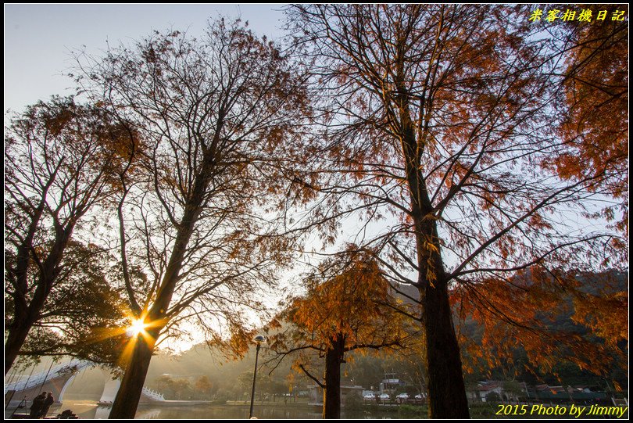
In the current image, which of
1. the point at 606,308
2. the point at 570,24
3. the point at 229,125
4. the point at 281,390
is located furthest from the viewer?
the point at 281,390

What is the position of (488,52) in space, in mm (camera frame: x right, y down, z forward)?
(2736, -2531, 4164)

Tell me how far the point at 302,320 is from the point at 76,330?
11232mm

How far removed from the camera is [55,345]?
34.4 ft

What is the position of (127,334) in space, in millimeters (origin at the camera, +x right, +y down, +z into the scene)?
(-6846, 4450, 9469)

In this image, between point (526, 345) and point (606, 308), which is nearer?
point (606, 308)

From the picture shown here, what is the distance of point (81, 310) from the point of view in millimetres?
10000

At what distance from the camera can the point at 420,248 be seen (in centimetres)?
443

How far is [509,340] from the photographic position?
5.59 m

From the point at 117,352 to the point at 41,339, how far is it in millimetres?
3464

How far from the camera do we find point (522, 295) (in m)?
4.95

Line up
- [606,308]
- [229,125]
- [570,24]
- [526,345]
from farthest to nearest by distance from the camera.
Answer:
[229,125] > [526,345] > [606,308] > [570,24]

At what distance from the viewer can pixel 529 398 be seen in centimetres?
4034

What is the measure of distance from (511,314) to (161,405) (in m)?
57.7

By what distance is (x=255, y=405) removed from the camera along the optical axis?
4303cm

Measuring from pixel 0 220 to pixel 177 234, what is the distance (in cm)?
263

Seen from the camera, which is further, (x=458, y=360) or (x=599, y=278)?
(x=599, y=278)

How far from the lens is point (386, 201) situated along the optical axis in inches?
203

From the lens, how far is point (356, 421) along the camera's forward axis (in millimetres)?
3910

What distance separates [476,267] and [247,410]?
40.4 m

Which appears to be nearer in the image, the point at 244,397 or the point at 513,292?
the point at 513,292

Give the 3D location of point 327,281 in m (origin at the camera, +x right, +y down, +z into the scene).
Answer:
(0.20, 1.21, 4.50)

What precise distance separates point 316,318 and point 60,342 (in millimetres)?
12929
